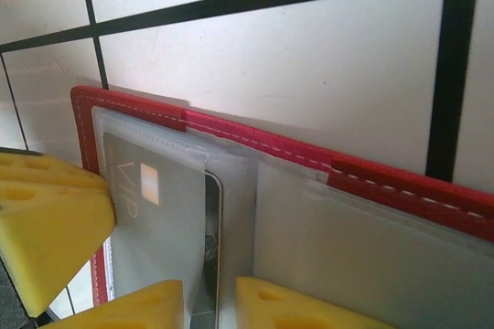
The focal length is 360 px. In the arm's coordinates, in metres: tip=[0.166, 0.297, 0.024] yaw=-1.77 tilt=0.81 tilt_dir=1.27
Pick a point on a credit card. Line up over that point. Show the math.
Credit card: at (156, 216)
Where the gripper would land: (213, 294)
Gap right in the image ≈ -0.023 m
Gap up in the image ≈ 0.014 m
Image right, in the arm's axes = (cos(yaw), sin(yaw)) = (cos(-1.77), sin(-1.77)) = (-0.198, -0.980)
Image up, in the arm's axes = (-sin(yaw), cos(yaw)) = (0.980, -0.198)
Move = gap right × image right + gap up × image up = -0.023 × (-0.198, -0.980) + 0.014 × (0.980, -0.198) = (0.018, 0.020) m
Target = tip + move = (0.166, 0.297) + (0.018, 0.020) = (0.184, 0.317) m
Length of the move = √(0.018² + 0.020²) = 0.027 m
Already lined up (within 0.02 m)? 0.027 ≥ 0.02, so no
